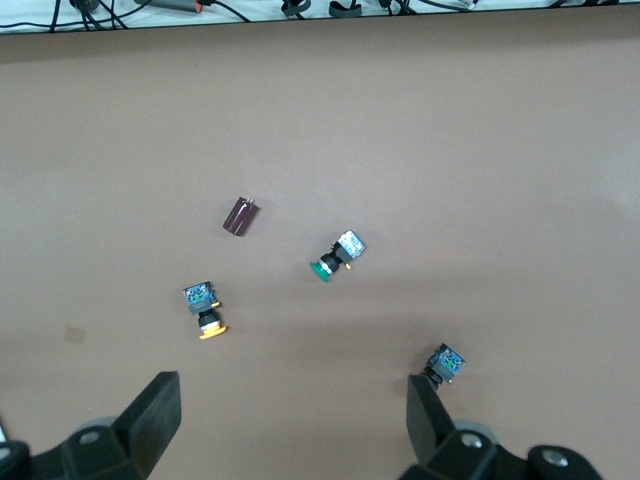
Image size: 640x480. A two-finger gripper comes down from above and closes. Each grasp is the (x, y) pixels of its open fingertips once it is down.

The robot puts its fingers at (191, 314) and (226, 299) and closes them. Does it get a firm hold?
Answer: Yes

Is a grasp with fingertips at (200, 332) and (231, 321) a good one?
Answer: Yes

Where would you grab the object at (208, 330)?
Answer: [[180, 296], [230, 311]]

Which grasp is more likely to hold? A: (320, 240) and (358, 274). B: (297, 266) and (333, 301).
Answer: A

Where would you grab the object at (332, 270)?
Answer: [[326, 242], [352, 271]]

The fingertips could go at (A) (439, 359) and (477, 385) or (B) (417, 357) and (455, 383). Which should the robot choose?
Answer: B

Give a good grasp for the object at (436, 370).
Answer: [[422, 382], [463, 340]]

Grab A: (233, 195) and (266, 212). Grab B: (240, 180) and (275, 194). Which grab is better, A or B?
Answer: A

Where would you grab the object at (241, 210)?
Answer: [[227, 208], [257, 225]]

